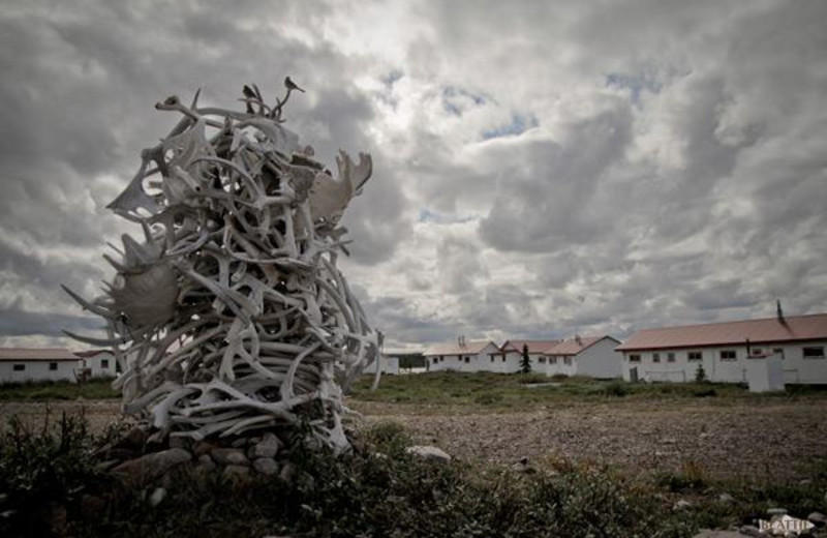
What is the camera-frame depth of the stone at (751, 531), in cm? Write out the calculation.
Edge pixels: (734, 530), (768, 534)
Real span across the line of sight ≈ 31.4 cm
Apparent span = √((768 - 734)² + (534 - 530)²) = 34 px
Focal length ≈ 590 px
Distance from the camera = focal length · real span / apparent span = 590 · 31.4 / 34 = 544.9 cm
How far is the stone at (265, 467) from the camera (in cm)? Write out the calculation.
Edge pixels: (252, 466), (278, 466)
Real span across the line of sight ≈ 24.1 cm
Apparent span = 278 - 252 = 26 px
Distance from the camera = focal length · real span / apparent span = 590 · 24.1 / 26 = 546.9 cm
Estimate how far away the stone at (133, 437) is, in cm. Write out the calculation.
Edge pixels: (114, 442), (146, 442)
Real span across the line of sight ≈ 31.9 cm
Apparent span = 146 - 114 = 32 px
Distance from the camera = focal length · real span / apparent span = 590 · 31.9 / 32 = 588.2 cm
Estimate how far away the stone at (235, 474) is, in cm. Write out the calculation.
Edge pixels: (221, 473), (249, 473)
Real span across the line of sight ≈ 24.6 cm
Apparent span = 249 - 221 = 28 px
Distance from the camera = focal length · real span / apparent span = 590 · 24.6 / 28 = 518.4 cm
